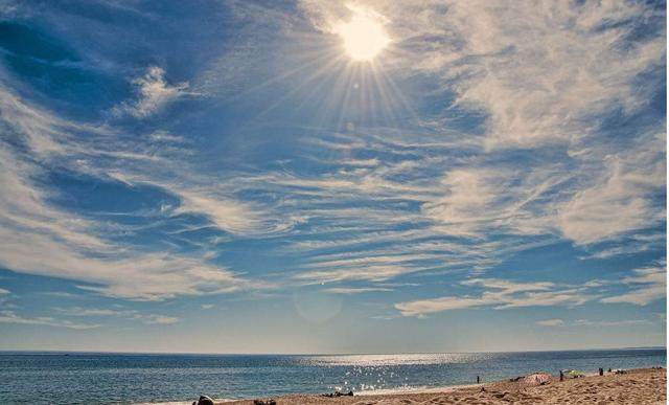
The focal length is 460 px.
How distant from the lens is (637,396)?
21.0m

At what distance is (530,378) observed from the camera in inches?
1908

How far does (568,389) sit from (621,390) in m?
3.31

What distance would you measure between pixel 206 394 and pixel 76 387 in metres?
26.1

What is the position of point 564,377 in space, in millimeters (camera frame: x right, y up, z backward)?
(27667, -20954, -55750)

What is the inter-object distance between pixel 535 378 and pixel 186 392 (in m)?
44.9

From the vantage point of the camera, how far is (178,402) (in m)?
48.1

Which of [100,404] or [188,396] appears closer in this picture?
[100,404]

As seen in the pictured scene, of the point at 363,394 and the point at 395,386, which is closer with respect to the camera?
the point at 363,394

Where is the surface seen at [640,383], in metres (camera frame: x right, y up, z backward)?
(18.85, -11.15, -28.64)

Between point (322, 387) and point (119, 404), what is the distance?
35422mm

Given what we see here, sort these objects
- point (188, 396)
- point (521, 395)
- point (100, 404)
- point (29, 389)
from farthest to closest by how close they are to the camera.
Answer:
point (29, 389) → point (188, 396) → point (100, 404) → point (521, 395)

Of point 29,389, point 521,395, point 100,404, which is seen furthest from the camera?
point 29,389

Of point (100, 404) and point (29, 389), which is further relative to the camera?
point (29, 389)

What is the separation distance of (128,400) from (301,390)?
79.6ft

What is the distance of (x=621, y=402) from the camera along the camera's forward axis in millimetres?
18828

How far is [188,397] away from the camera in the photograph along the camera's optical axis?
57031 millimetres

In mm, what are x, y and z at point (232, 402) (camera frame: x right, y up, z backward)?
(-8510, -16671, -38781)

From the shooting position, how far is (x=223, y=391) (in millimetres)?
64875

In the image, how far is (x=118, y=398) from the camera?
5647 cm

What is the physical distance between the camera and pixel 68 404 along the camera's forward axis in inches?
1959

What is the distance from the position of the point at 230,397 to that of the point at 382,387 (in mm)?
27356

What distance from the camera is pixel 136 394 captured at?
6172 centimetres
